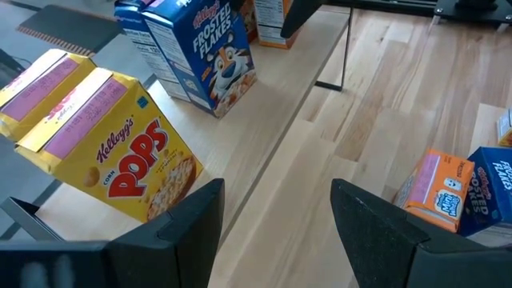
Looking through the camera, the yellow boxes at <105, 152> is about 16.1 centimetres away.
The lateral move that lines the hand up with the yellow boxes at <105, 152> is 10.6 centimetres left.
